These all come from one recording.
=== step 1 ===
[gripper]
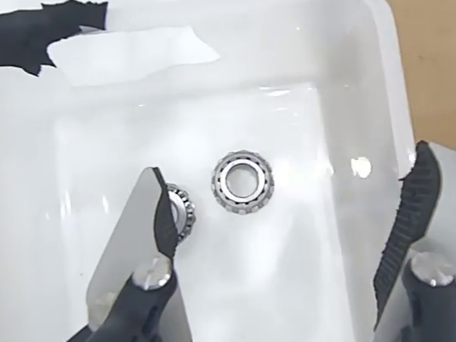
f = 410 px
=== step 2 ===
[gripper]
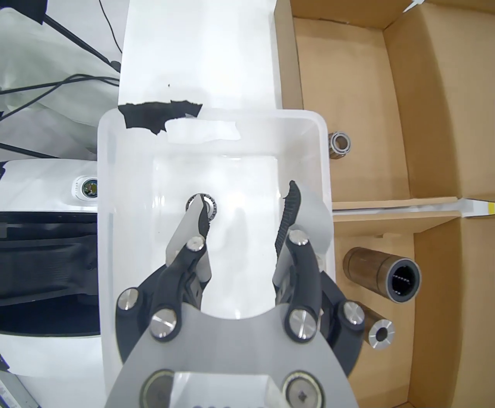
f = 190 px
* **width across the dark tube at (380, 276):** 47 mm
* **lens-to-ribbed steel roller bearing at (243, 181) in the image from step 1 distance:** 248 mm
